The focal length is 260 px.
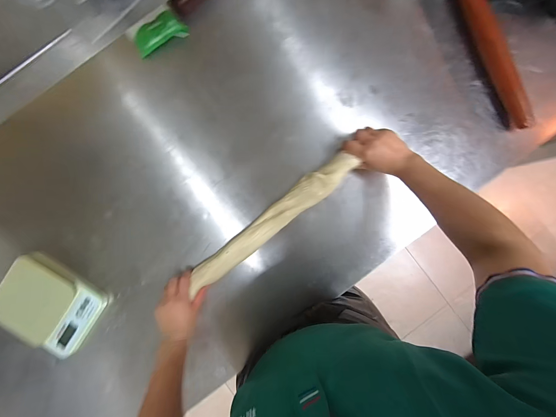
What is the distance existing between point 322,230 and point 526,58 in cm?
60.0

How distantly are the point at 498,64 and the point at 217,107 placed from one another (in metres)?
0.602

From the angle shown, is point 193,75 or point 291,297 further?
point 193,75

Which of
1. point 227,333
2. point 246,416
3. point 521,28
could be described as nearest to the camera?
point 246,416

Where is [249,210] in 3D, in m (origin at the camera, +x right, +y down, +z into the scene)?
(-0.063, 0.005, 0.576)

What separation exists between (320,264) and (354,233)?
3.84 inches

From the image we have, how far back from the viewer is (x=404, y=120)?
571 mm

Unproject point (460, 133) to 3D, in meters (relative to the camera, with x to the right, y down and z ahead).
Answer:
(0.399, -0.163, 0.566)

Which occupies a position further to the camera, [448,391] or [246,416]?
[246,416]

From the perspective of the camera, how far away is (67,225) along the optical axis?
57.2 centimetres

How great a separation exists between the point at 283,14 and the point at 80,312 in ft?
2.625

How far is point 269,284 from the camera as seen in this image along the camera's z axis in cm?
55.6

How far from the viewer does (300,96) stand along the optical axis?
644mm

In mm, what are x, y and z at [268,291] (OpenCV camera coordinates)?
(-20, 177, 555)

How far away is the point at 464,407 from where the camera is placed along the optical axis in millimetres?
184

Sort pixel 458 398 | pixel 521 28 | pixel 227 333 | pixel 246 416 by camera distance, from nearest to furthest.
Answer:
pixel 458 398 → pixel 246 416 → pixel 227 333 → pixel 521 28

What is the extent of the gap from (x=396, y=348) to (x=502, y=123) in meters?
0.588

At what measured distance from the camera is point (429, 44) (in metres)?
0.563

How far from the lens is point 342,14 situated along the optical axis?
0.597m

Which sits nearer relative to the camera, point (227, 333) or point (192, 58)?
point (227, 333)

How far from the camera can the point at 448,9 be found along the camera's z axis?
0.576m

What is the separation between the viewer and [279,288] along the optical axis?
1.827 ft

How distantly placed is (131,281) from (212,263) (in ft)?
0.634
